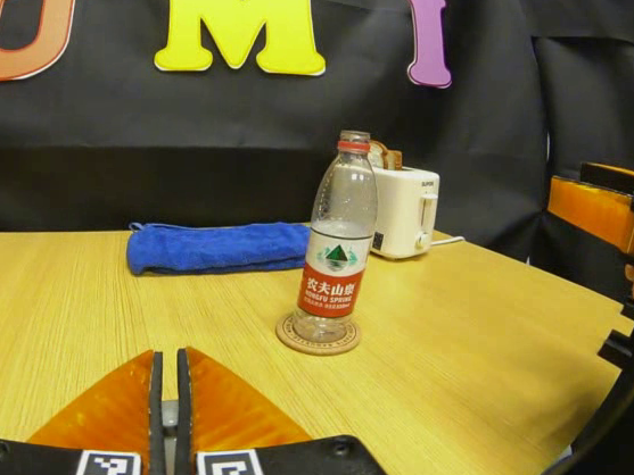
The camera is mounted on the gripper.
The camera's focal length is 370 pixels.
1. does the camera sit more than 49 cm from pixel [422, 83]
yes
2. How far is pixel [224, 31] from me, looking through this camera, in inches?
22.6 in.
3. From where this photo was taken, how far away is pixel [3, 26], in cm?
Close to 38.3 cm.
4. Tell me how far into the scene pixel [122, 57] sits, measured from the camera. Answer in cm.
Pixel [122, 57] sits about 50.9 cm away.
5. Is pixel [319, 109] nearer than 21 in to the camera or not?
no
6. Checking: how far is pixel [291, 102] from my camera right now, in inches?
I'd say 26.0 in.
